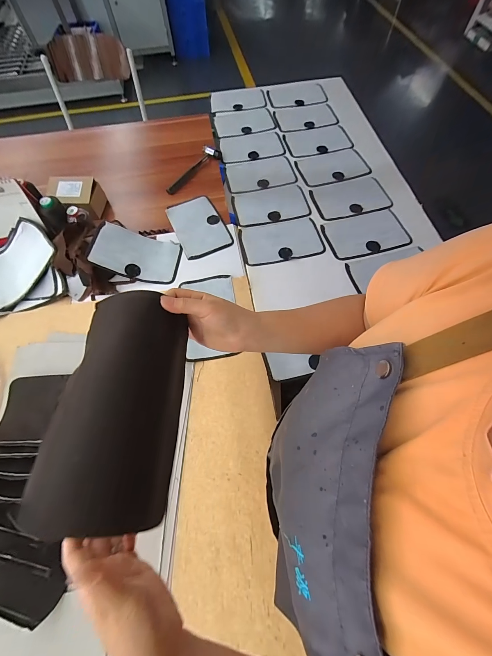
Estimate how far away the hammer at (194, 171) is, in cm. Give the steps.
Edges: (166, 191), (219, 150)
Real size across the view ≈ 21.9 cm
Size in pixels = √((219 − 166)² + (191 − 150)²) = 67 px
Focal length ≈ 280 px
Depth = focal length × real size / size in pixels = 280 × 21.9 / 67 = 91.5 cm
